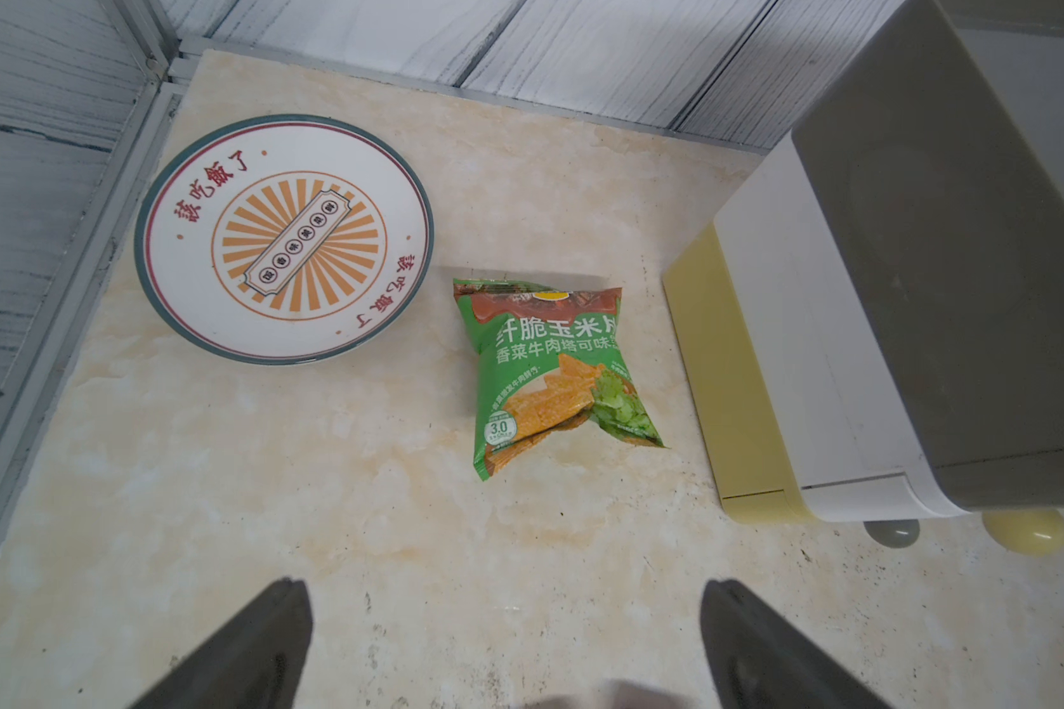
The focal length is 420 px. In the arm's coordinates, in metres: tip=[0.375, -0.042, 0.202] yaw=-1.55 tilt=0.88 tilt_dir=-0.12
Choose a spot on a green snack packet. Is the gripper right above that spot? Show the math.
Green snack packet: pixel (543, 335)
Spot straight below the gripper: (441, 562)
Offset right in the image ≈ 0.057 m
Offset up in the image ≈ 0.126 m
Image right, in the arm's axes = (cos(yaw), sin(yaw)) = (cos(-1.55), sin(-1.55)) = (0.021, -1.000)
Image up, in the arm's axes = (-sin(yaw), cos(yaw)) = (1.000, 0.021)
Move = offset right · image right + offset up · image up = 0.057 · (0.021, -1.000) + 0.126 · (1.000, 0.021) = (0.127, -0.054) m
New position = tip + move = (0.375, -0.042) + (0.127, -0.054) = (0.502, -0.096) m
Distance to move = √(0.127² + (-0.054)²) = 0.138 m
Lined up (within 0.02 m)? 0.138 ≥ 0.02, so no
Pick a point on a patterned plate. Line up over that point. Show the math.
Patterned plate: pixel (285, 231)
Spot straight below the gripper: (441, 562)
Offset right in the image ≈ -0.129 m
Offset up in the image ≈ 0.212 m
Image right, in the arm's axes = (cos(yaw), sin(yaw)) = (cos(-1.55), sin(-1.55)) = (0.021, -1.000)
Image up, in the arm's axes = (-sin(yaw), cos(yaw)) = (1.000, 0.021)
Move = offset right · image right + offset up · image up = -0.129 · (0.021, -1.000) + 0.212 · (1.000, 0.021) = (0.209, 0.133) m
New position = tip + move = (0.375, -0.042) + (0.209, 0.133) = (0.584, 0.091) m
Distance to move = √(0.209² + 0.133²) = 0.248 m
Lined up before the move (within 0.02 m)? 0.248 ≥ 0.02, so no
